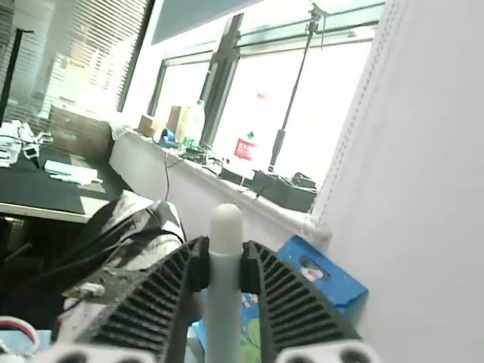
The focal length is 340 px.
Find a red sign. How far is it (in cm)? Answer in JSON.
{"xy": [244, 149], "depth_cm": 90.8}
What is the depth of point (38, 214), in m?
0.92
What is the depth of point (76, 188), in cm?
117.6
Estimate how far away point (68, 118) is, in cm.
164.5
